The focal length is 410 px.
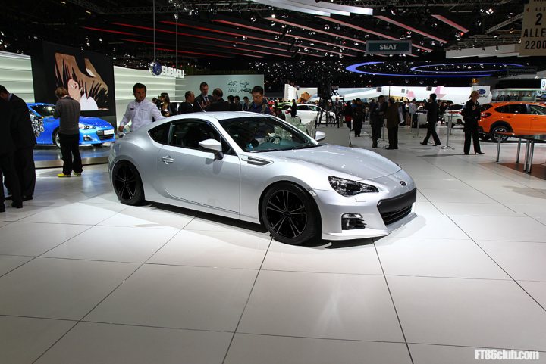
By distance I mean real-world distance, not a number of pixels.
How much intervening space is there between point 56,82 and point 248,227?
10937 millimetres

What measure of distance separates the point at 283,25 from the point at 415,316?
22.7 meters

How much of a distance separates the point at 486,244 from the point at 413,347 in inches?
86.2

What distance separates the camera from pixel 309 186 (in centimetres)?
374

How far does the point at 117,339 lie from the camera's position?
7.98ft

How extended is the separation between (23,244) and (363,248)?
3347 mm

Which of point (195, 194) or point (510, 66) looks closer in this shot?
point (195, 194)

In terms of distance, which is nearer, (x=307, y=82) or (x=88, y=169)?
(x=88, y=169)

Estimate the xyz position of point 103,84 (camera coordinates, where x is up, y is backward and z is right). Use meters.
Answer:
(3.59, -15.14, -6.23)

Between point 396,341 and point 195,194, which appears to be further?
point 195,194

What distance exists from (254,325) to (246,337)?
145mm

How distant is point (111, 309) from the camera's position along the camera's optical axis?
2.80 meters

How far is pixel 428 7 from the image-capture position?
16.8 meters

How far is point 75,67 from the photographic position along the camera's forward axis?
1366 cm

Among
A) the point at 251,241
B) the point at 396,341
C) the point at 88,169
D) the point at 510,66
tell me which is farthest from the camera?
the point at 510,66

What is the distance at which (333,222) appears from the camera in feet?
12.1

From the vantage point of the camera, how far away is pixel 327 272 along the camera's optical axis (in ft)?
11.1

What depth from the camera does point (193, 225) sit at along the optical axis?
4688 mm

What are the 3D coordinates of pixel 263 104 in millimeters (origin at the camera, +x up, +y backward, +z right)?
(1347, -7180, -165)

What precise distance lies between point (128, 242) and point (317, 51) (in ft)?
103

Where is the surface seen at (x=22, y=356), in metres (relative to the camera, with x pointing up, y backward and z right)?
(-0.96, -2.28, -1.38)

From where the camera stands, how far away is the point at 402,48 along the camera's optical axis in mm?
18859

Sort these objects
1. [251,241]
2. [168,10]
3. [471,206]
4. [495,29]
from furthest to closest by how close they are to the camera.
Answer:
[495,29] > [168,10] > [471,206] > [251,241]
